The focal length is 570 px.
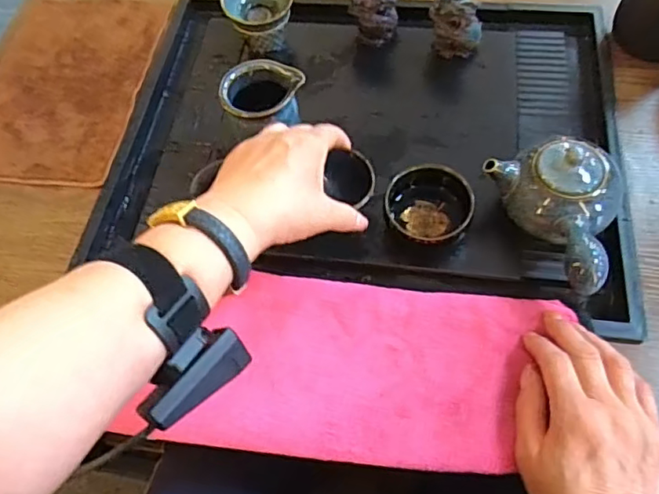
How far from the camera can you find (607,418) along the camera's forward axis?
366mm

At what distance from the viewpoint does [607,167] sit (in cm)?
45.8

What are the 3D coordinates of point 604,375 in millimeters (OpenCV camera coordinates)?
(184, 86, 383)

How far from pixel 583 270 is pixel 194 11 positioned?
0.53 metres

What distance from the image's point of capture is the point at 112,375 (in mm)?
273

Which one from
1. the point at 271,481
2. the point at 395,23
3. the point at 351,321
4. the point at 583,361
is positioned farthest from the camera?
the point at 395,23

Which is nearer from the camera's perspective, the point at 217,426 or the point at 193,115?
the point at 217,426

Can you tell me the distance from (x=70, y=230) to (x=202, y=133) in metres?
0.16

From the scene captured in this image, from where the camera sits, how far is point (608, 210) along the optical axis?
459 mm

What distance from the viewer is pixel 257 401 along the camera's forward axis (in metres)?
0.43

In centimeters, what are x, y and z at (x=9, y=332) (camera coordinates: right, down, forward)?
(-14.0, 3.8, 24.9)

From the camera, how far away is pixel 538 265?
18.97 inches

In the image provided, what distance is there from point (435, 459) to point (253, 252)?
0.20 meters

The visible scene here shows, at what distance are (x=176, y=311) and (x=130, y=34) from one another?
467 mm

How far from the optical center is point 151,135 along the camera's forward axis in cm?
59.8

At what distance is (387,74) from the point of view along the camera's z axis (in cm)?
65.7

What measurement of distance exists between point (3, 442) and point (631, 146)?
21.75 inches

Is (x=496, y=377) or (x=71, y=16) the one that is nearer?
(x=496, y=377)

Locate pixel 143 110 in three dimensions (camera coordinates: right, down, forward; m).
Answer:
(-0.196, -0.144, 0.597)

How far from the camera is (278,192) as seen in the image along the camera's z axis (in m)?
0.37

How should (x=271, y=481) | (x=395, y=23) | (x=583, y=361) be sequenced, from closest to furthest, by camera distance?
1. (x=583, y=361)
2. (x=271, y=481)
3. (x=395, y=23)

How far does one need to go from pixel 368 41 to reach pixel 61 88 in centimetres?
34.0

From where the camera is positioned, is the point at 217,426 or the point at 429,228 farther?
the point at 429,228
